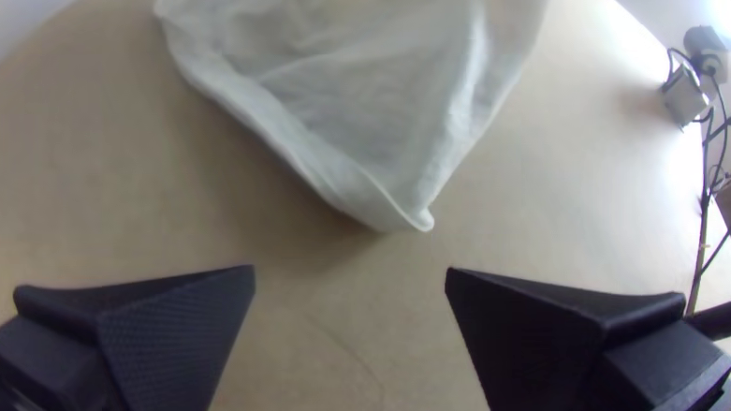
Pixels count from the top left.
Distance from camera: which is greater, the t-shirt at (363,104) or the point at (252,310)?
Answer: the t-shirt at (363,104)
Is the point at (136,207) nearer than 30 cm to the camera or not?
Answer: yes
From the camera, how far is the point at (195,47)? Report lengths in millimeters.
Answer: 199 mm
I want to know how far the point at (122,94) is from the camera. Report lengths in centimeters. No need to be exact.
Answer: 18 cm
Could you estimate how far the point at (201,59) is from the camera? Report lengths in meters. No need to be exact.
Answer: 0.20 m
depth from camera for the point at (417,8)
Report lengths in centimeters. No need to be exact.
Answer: 24 cm
